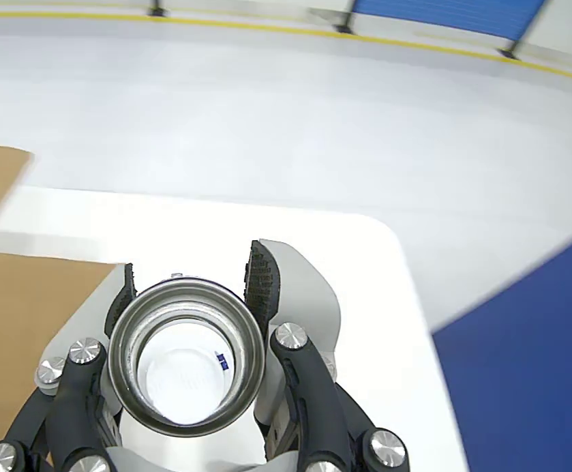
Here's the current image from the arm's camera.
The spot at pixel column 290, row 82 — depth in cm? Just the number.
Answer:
217
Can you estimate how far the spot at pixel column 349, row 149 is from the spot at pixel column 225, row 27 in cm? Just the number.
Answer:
147
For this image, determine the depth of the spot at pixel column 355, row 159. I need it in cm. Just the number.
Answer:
182
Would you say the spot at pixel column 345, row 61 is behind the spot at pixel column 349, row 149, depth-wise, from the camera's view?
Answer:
yep
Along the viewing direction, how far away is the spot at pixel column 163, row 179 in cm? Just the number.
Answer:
141
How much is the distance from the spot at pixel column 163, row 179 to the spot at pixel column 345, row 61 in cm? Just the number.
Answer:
177
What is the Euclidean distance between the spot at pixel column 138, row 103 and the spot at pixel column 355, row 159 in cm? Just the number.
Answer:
119
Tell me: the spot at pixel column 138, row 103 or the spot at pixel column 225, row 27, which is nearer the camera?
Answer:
spot at pixel column 138, row 103
